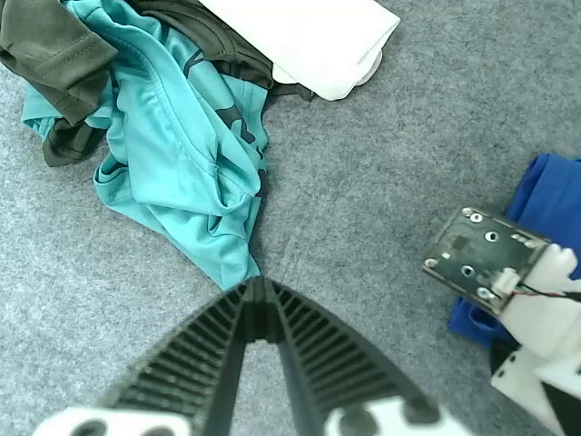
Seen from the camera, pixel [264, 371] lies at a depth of eleven inches.
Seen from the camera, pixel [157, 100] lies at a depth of eleven inches.
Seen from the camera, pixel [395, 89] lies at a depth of thirteen inches.
